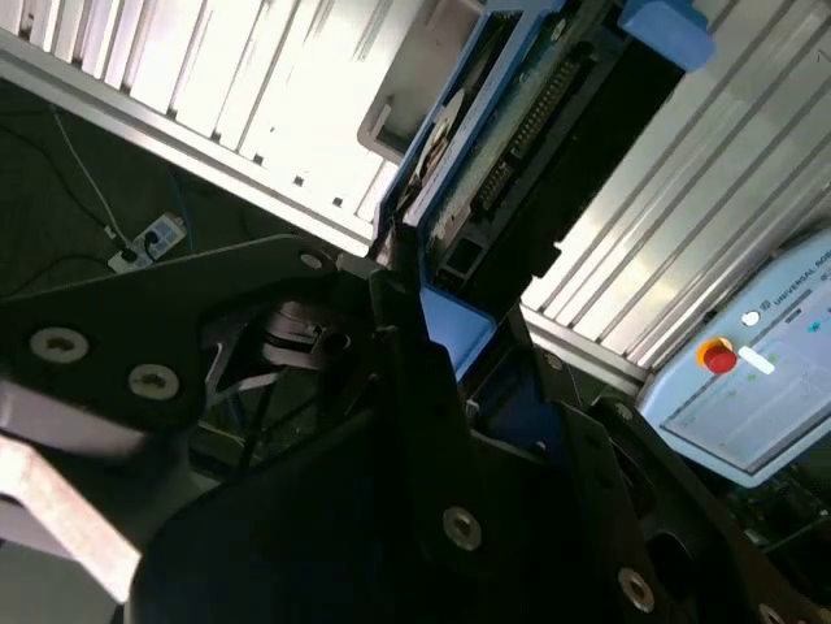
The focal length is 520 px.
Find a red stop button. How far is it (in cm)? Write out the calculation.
Pixel: (717, 354)
Opposite edges: (708, 369), (727, 339)
Apparent size = sqrt((727 - 708)^2 + (369 - 339)^2) = 36 px
Physical size ≈ 3.8 cm
Distance = focal length * physical size / apparent size = 520 * 3.8 / 36 = 54.9 cm
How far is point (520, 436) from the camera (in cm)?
11.2
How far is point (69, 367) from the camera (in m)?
0.06
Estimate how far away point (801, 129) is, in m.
0.46
